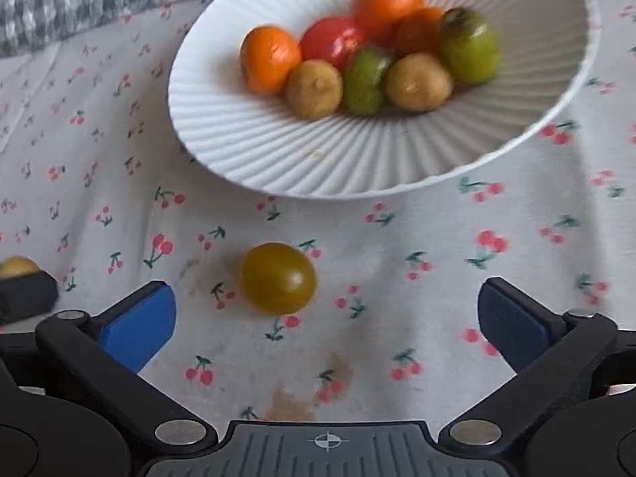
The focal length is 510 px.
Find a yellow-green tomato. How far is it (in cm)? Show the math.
Position in the image: (278, 278)
Opposite edges: (278, 243), (278, 316)
Span in the image = 316 - 243 = 73 px
Physical span: about 2.9 cm
Depth = focal length * physical span / span in the image = 510 * 2.9 / 73 = 20.3 cm
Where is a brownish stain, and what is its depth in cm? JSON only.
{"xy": [292, 403], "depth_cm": 17.5}
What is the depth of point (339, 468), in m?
0.051
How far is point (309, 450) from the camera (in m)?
0.054
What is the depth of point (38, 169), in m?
0.316
